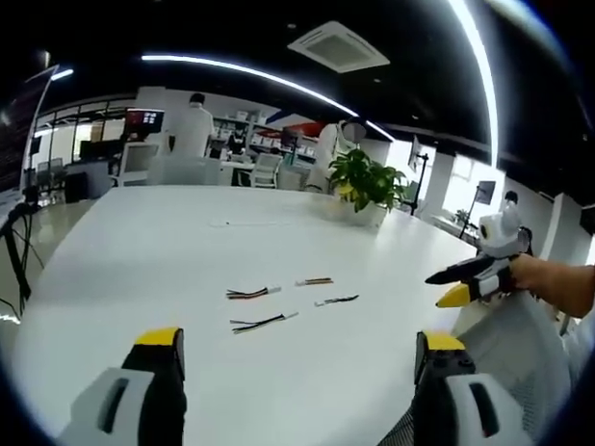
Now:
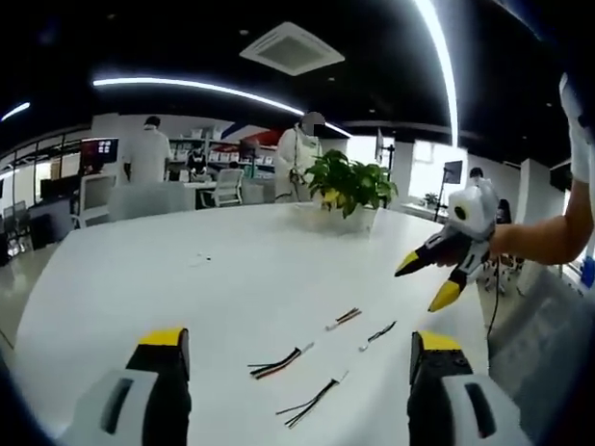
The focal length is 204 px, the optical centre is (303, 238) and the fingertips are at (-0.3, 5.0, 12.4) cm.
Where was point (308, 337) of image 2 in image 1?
[278, 283]
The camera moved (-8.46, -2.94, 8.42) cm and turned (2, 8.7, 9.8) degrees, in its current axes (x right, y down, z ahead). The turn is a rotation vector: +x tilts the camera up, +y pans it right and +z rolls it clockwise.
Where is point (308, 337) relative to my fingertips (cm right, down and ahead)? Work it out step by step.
In image 1: (278, 283)
Lens distortion: small
With the camera's turn undone = (278, 283) rotated by (-2, -8.7, -9.8) degrees = (255, 298)
Parallax in x = 255 - 308 = -53 px
Pixels from centre = 255 - 303 = -48 px
Depth = (focal length * move right - pixels from centre * move ahead) / parallax = (204 * (-8.46) - (-48) * 8.42) / (-53) = (-1725.84 - (-404.16)) / (-53) = -1321.68 / (-53) = 24.9 cm
Right of the camera ≈ 0.6 cm
Down from the camera ≈ 13.2 cm
Offset = (right, down, depth) - fingertips = (0.6, 13.2, 24.9) - (-0.3, 5.0, 12.4) = (0.9, 8.2, 12.5) cm
Between the fingers? no
